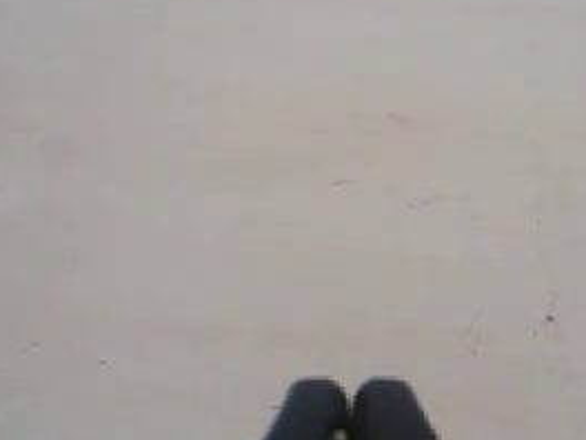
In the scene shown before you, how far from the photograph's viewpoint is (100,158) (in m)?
0.509

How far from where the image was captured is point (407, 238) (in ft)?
1.498

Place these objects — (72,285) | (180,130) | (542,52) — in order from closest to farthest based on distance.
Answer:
(72,285)
(180,130)
(542,52)

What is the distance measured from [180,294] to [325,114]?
0.153 metres

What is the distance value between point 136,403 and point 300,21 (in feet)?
1.036

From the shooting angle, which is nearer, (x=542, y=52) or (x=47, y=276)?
(x=47, y=276)

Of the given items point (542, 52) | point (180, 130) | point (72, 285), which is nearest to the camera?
point (72, 285)

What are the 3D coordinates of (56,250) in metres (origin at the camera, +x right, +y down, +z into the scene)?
(-0.096, 0.012, 0.452)

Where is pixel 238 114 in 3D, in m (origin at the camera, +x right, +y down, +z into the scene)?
(-0.027, -0.053, 0.543)

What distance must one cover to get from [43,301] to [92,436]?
0.076 metres

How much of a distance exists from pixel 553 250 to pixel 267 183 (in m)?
0.130

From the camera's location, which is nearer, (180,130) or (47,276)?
(47,276)

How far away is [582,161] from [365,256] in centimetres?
12.9

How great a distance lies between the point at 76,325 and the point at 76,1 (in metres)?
0.303

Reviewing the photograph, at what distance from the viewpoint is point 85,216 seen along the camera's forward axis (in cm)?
47.3

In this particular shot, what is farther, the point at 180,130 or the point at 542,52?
the point at 542,52

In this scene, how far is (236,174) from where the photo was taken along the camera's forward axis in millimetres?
498

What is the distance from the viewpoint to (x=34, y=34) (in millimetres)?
621

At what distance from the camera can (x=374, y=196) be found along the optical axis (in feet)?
1.580

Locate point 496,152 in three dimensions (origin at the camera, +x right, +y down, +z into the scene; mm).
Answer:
(96, -32, 512)

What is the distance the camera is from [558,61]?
59.0cm

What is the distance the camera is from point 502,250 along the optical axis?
44.9cm

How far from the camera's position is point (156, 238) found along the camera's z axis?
1.504ft
